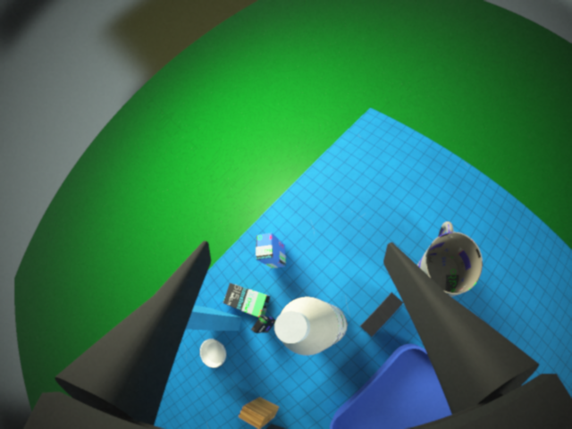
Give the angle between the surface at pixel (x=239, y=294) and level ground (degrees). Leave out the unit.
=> 0
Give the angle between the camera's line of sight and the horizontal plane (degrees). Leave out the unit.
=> 59
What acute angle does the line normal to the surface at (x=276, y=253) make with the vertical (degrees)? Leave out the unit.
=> 89
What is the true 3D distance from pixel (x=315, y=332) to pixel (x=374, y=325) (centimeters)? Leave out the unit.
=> 12.9
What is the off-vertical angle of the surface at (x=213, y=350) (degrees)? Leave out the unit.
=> 90
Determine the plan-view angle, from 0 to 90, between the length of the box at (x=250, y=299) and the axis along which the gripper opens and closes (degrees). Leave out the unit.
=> 17
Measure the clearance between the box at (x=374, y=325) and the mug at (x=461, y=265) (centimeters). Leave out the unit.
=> 3.6
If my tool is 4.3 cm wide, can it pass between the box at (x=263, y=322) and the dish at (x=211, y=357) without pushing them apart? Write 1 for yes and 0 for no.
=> 1
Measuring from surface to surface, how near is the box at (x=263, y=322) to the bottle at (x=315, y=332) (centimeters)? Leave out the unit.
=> 5.0
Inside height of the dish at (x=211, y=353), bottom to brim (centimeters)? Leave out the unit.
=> 1.2
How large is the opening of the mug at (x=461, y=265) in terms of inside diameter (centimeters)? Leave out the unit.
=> 7.7
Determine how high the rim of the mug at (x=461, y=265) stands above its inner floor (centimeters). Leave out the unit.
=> 9.3
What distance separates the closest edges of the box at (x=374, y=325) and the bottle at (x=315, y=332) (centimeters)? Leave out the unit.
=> 2.1
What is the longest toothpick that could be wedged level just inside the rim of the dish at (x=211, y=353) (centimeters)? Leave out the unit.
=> 5.0
